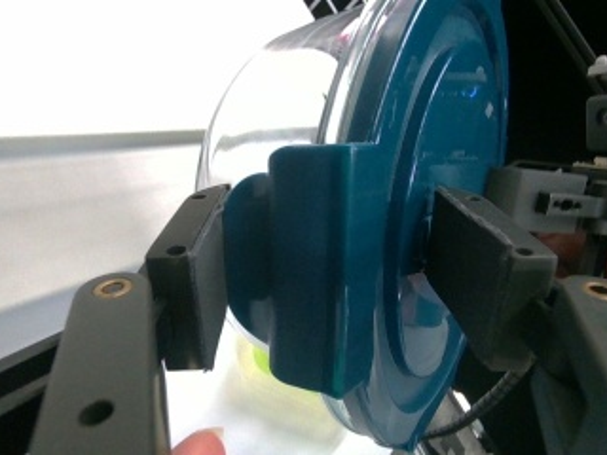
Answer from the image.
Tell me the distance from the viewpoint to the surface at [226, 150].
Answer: 15.5 cm
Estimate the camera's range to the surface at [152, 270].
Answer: 8.0 cm
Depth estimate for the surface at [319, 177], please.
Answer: 8.6 cm
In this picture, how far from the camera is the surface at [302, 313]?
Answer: 9.5 cm
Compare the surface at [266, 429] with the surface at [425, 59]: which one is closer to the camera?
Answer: the surface at [425, 59]
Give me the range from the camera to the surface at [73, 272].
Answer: 30.6 cm
